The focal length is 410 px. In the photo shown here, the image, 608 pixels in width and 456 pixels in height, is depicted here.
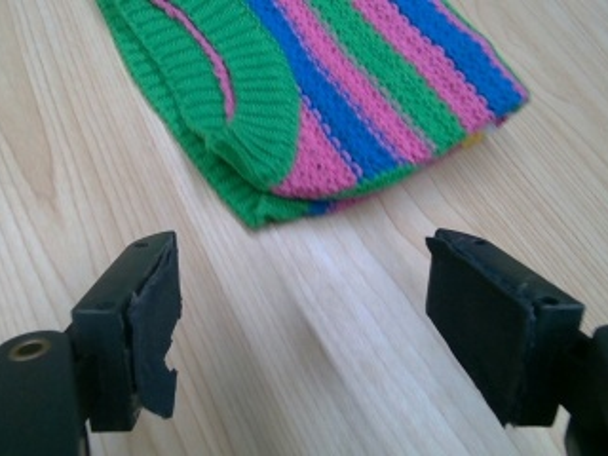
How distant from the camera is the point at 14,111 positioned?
13.7 cm

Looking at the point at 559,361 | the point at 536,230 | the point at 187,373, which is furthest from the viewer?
the point at 536,230

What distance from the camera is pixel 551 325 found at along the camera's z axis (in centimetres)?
6.8

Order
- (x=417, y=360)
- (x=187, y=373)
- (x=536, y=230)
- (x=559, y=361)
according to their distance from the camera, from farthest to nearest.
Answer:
(x=536, y=230)
(x=417, y=360)
(x=187, y=373)
(x=559, y=361)

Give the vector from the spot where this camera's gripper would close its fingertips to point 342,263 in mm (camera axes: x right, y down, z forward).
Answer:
(14, 6, 37)

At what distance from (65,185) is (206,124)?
0.053 metres

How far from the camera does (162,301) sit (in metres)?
0.079

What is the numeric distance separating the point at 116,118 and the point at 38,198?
4.0 cm

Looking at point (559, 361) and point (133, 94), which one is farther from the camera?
point (133, 94)

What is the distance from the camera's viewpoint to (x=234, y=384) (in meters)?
0.126

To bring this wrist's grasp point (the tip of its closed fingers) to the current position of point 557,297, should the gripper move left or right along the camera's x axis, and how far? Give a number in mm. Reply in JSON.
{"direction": "right", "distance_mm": 41}

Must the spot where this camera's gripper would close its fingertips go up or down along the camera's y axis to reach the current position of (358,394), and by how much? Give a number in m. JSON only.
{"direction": "down", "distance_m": 0.047}

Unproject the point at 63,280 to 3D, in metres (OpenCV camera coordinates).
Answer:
(-0.075, 0.016, 0.122)

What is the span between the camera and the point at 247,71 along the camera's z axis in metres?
0.156

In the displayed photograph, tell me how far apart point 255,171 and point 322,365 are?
0.223ft

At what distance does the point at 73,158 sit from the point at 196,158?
0.139 ft

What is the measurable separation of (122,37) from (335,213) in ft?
0.359

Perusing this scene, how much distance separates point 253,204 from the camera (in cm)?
14.5

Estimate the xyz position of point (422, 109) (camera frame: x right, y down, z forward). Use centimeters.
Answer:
(4.3, -4.3, 15.4)

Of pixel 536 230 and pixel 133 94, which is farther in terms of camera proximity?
pixel 536 230

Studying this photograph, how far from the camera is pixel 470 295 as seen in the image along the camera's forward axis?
0.276 feet

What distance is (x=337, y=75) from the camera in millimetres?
158

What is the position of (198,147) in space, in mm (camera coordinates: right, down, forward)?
(-39, -30, 149)

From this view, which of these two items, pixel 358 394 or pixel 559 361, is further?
pixel 358 394

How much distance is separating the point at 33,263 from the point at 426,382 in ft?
0.437

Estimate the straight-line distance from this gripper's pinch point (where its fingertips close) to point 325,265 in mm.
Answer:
37

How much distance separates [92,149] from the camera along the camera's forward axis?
0.458 ft
